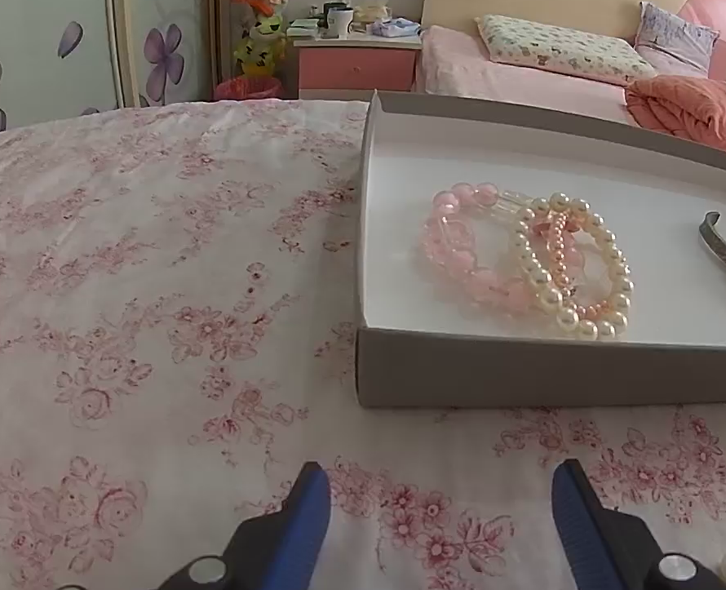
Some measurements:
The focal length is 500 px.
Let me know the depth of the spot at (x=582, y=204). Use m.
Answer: about 0.211 metres
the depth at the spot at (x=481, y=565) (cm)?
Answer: about 11.8 centimetres
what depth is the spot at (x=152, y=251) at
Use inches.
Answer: about 8.7 inches
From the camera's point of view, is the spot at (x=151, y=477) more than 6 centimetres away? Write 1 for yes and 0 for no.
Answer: 1
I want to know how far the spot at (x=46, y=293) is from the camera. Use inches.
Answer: about 7.9 inches
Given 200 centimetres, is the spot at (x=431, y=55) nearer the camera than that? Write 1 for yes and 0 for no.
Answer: 1
